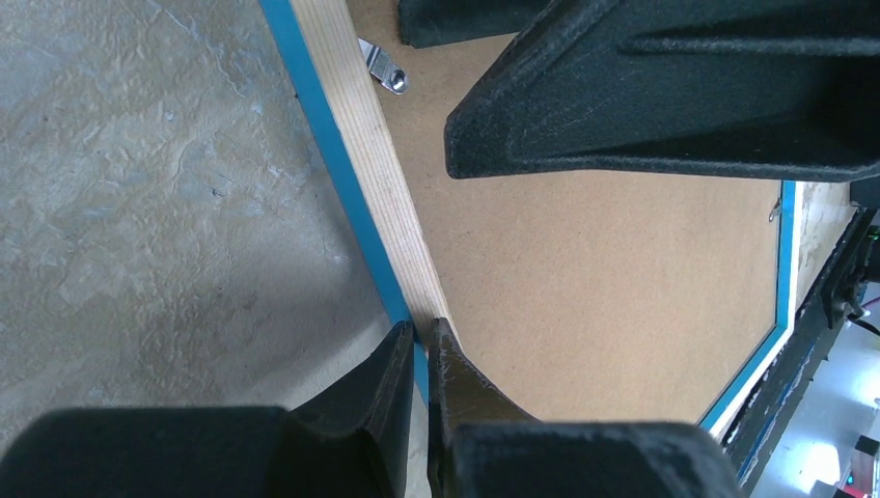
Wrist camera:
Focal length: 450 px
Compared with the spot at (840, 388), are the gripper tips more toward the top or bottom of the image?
Top
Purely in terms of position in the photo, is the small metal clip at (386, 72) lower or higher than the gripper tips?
Higher
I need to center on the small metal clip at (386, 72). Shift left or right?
Left
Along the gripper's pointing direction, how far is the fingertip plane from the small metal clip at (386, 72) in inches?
1.9 inches
